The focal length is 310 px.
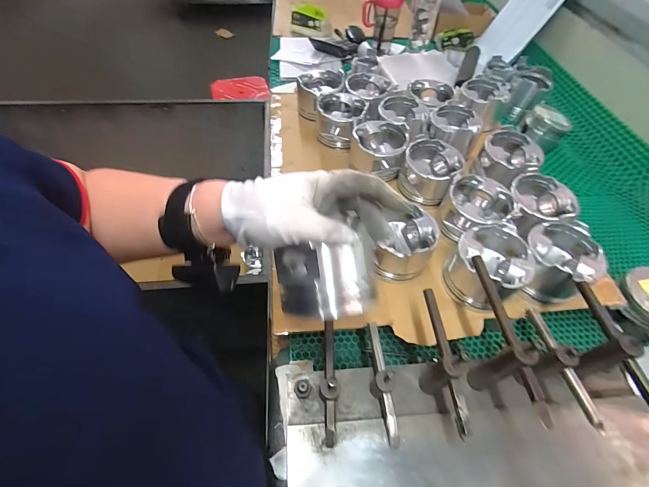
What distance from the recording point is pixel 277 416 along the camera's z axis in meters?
0.455

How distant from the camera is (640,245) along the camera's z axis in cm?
72.8

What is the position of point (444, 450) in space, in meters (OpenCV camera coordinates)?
(0.128, 0.221, 0.331)

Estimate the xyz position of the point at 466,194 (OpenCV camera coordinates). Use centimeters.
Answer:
(24.9, -8.7, 54.7)

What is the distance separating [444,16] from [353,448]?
1.304 meters

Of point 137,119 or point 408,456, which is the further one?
point 137,119

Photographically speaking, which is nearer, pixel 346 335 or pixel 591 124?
pixel 346 335

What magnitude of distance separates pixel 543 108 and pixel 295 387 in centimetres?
90.9

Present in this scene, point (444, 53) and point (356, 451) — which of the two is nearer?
point (356, 451)

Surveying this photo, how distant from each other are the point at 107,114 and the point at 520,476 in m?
1.524

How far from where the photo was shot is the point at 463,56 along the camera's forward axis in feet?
3.557

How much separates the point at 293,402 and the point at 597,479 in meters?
0.328

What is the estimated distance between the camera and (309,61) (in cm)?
101.4

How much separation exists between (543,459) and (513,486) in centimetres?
4.6

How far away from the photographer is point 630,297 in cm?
49.8

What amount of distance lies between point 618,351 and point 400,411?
23.6cm

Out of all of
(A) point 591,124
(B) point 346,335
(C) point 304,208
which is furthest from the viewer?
(A) point 591,124

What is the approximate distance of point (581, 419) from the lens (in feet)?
1.175

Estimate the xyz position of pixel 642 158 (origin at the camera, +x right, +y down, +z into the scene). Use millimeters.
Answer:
(774, -206, 756)

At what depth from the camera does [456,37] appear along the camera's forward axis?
3.714 ft

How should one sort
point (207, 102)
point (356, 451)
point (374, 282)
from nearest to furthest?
point (356, 451), point (374, 282), point (207, 102)

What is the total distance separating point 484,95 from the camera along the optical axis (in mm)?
720

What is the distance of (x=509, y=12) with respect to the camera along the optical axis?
1081 mm
